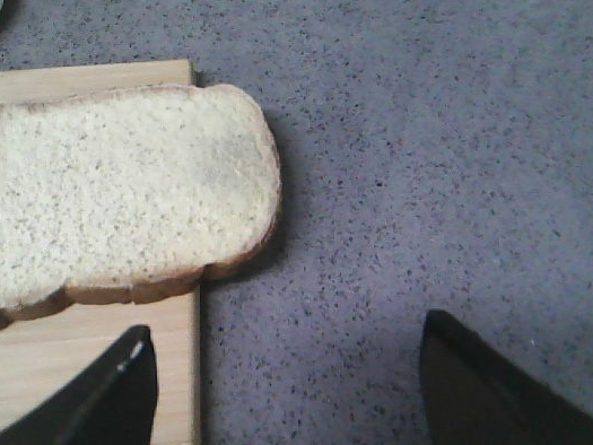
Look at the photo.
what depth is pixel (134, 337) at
105 millimetres
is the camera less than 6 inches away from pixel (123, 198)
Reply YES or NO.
NO
